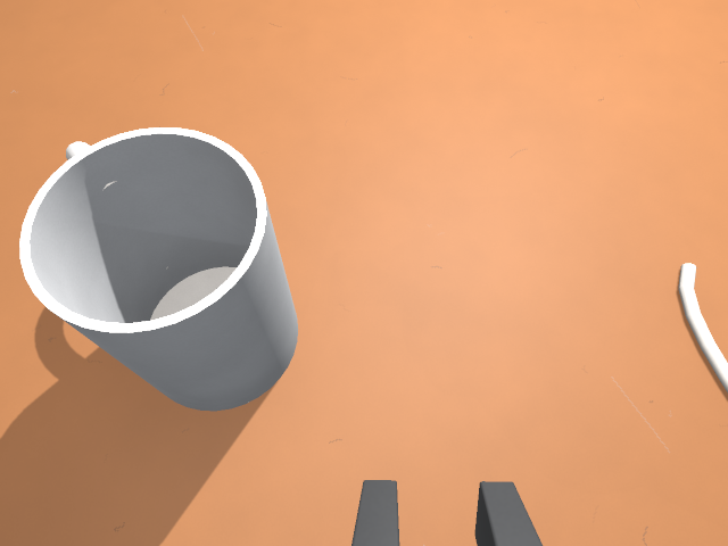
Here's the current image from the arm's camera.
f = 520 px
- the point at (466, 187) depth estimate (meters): 0.300
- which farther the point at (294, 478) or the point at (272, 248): point at (294, 478)
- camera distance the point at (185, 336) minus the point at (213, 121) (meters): -0.160
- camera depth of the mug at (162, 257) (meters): 0.242
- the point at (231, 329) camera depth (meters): 0.173
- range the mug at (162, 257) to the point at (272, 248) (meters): 0.089
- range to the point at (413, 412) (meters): 0.242
